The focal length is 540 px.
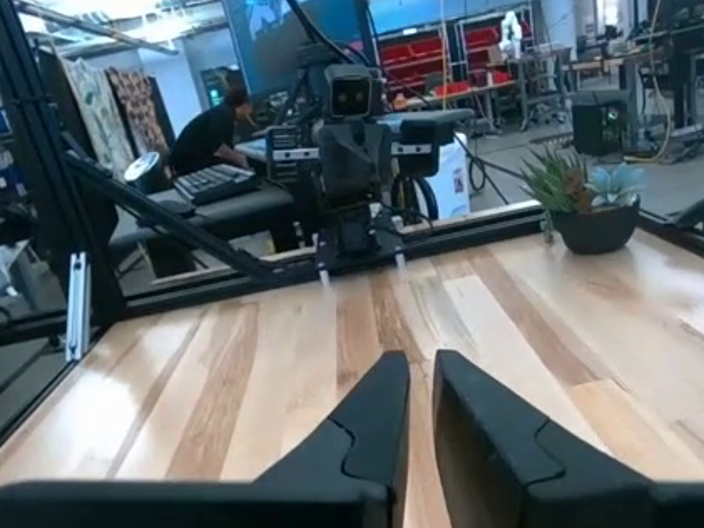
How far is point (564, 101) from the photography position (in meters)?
4.693

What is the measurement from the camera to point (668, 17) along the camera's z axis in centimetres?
439.4

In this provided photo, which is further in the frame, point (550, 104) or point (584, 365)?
point (550, 104)

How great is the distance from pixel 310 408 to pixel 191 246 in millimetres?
400

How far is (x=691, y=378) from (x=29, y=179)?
0.765 meters

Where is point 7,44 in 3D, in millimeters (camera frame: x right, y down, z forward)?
(-415, -265, 674)

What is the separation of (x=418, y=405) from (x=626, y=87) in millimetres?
4983

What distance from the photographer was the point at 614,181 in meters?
0.619

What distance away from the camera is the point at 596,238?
636 millimetres

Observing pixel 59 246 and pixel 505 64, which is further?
pixel 505 64

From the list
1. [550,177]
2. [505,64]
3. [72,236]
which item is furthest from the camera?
[505,64]

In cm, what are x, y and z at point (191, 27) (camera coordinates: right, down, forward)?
(-120.6, -178.2, 418.7)

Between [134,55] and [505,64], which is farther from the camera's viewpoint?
[505,64]

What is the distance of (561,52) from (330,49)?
462.4 cm

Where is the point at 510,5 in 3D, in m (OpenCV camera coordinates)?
(1.323, -2.142, 4.517)

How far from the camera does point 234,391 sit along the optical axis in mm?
516

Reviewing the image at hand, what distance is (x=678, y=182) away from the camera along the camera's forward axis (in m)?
3.692

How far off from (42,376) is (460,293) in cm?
50.0

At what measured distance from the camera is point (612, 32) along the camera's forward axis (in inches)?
176.98

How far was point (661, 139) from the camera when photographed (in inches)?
178.54

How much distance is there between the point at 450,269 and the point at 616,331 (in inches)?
10.21

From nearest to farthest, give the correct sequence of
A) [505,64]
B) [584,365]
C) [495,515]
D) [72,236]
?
[495,515], [584,365], [72,236], [505,64]

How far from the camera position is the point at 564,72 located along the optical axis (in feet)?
15.205
